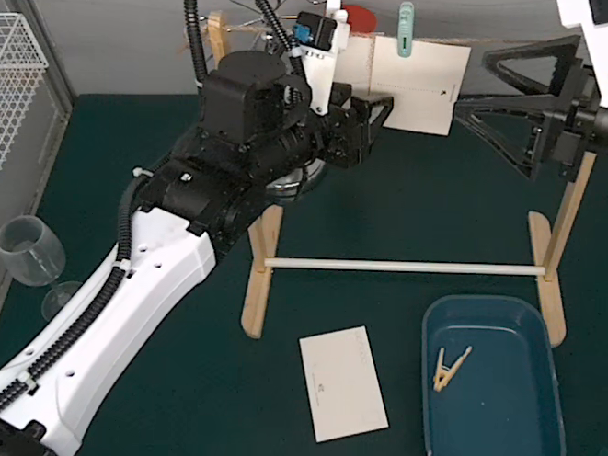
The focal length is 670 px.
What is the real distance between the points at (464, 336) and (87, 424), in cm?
59.0
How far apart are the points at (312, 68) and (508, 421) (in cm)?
52.6
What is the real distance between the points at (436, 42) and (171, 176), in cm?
30.7
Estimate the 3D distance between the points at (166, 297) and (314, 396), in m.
0.44
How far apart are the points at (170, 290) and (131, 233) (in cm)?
5.2
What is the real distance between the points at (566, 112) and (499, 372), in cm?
54.3
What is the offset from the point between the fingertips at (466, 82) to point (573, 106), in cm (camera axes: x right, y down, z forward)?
6.4, 2.5, -7.3
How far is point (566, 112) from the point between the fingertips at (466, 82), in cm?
10.5
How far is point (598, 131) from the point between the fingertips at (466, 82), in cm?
11.1
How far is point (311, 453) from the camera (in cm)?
85.2
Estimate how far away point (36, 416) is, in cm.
41.7
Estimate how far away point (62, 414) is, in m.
0.42
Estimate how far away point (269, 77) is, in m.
0.56
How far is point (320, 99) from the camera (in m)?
0.64
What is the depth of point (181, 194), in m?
0.54
